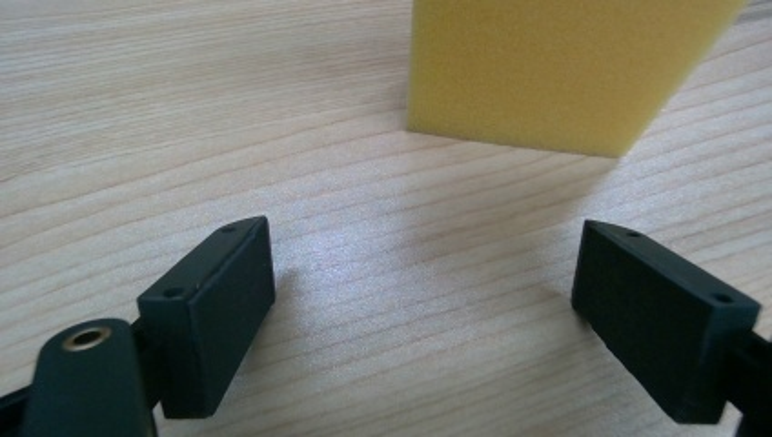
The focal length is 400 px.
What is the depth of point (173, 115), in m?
0.133
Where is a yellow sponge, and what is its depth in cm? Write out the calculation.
Location: (554, 75)
Edge pixels: (412, 78), (685, 78)
Size in the image = 685 - 412 = 273 px
True size ≈ 6.8 cm
Depth = focal length * true size / size in the image = 400 * 6.8 / 273 = 10.0 cm
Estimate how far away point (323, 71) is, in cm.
14.3
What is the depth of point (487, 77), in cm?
10.6
